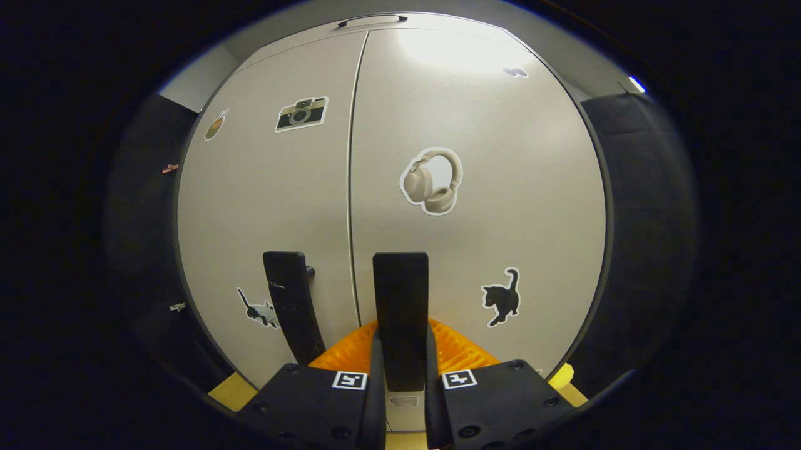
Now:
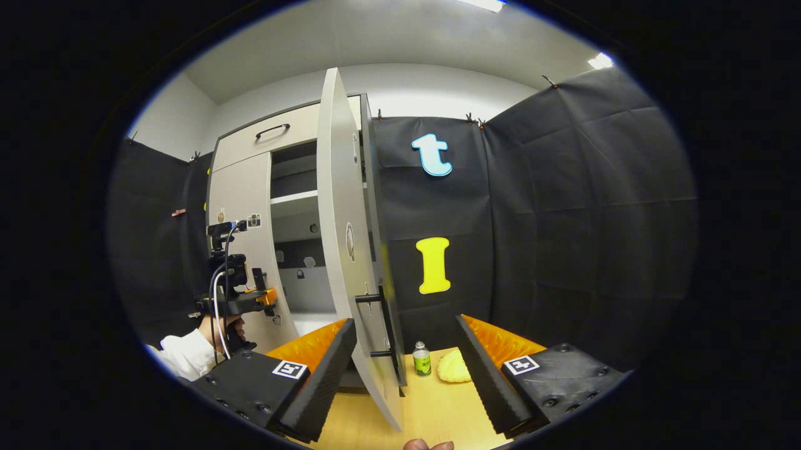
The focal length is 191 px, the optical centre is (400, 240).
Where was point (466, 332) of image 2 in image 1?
on the gripper
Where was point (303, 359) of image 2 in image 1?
on the gripper
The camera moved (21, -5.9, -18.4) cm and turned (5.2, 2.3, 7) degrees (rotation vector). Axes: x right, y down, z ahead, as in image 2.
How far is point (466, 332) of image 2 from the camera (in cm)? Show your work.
Match in image 1: it moves with the camera, so can't triangulate
Depth by eye ≈ 10.9 cm
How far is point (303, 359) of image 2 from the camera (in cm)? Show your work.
Match in image 1: it moves with the camera, so can't triangulate
Depth by eye ≈ 7.1 cm
